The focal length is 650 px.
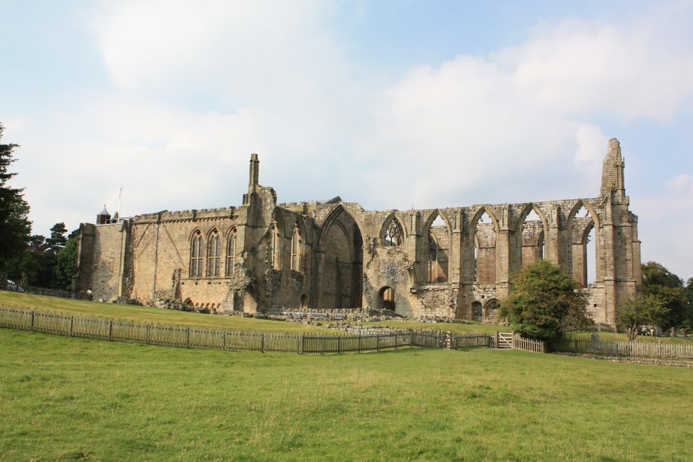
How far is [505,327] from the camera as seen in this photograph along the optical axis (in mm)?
46125

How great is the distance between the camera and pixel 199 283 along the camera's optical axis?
58.9m

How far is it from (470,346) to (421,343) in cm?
358

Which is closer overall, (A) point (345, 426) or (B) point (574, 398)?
(A) point (345, 426)

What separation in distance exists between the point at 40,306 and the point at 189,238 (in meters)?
30.6

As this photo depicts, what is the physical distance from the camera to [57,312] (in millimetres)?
26578

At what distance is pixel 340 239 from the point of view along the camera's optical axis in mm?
65250

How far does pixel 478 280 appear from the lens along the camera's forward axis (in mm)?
62156

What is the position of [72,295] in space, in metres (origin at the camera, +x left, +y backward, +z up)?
(20.51, -48.88, -4.82)

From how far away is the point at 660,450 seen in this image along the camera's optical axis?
40.6ft

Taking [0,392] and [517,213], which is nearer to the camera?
[0,392]

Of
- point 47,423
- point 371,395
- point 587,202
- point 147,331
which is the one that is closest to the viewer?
point 47,423

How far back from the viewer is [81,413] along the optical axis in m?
12.6

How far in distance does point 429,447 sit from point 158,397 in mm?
6126

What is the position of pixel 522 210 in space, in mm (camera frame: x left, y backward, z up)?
(-14524, -53938, 1679)

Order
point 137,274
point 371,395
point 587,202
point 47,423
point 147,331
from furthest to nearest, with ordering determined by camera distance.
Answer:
point 137,274 > point 587,202 > point 147,331 > point 371,395 > point 47,423

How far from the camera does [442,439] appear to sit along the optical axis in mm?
12586

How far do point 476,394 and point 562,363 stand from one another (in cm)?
1218

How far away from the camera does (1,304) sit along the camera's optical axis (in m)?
27.7

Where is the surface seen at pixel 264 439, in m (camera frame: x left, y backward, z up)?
(1.51, -11.96, -3.82)

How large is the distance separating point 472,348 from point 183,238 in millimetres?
35907

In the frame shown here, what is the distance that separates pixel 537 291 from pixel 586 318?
3679 millimetres

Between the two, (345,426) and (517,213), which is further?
(517,213)
